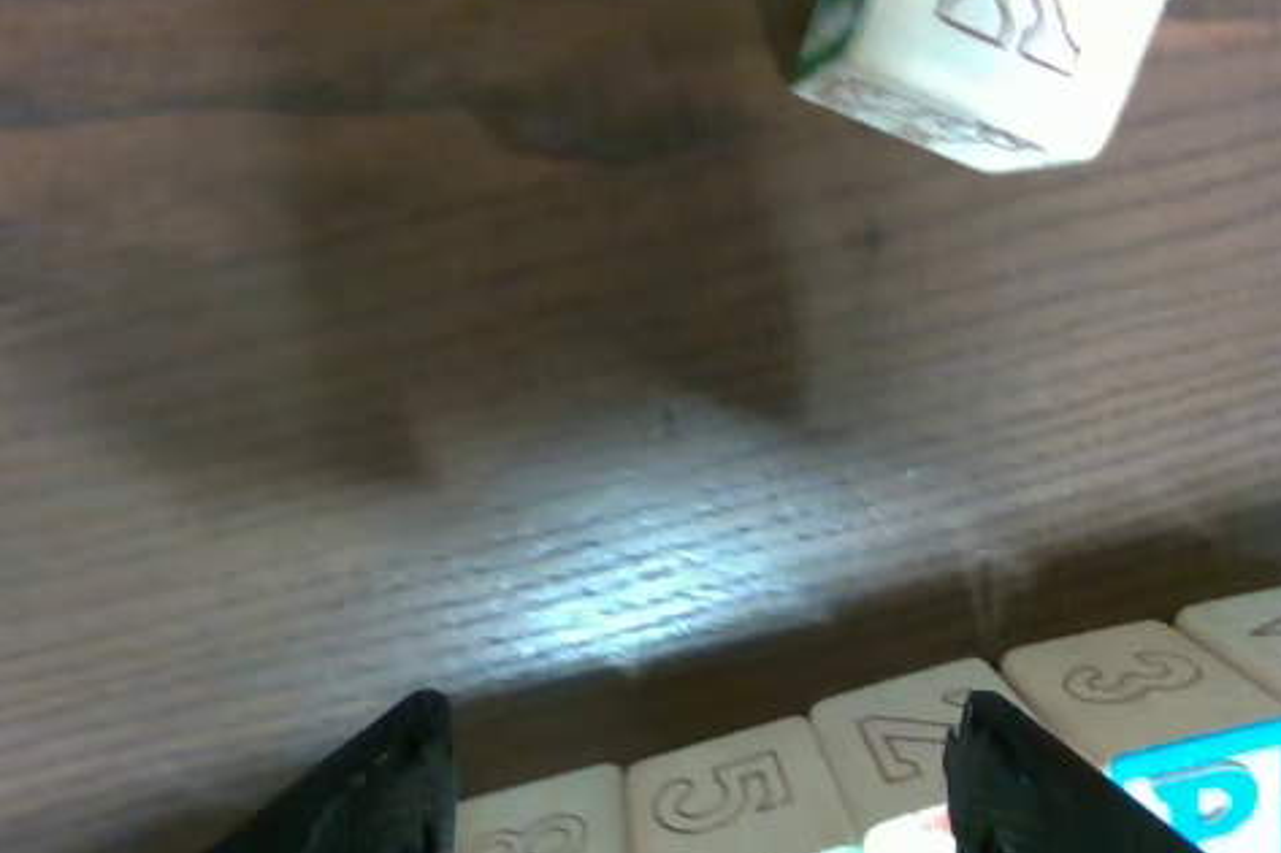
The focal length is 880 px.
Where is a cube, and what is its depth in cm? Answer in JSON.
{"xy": [976, 39], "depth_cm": 9.0}
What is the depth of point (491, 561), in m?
0.127
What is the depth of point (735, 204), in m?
0.120
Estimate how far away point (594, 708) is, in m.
0.135
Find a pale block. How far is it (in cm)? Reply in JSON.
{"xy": [735, 797], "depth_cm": 12.2}
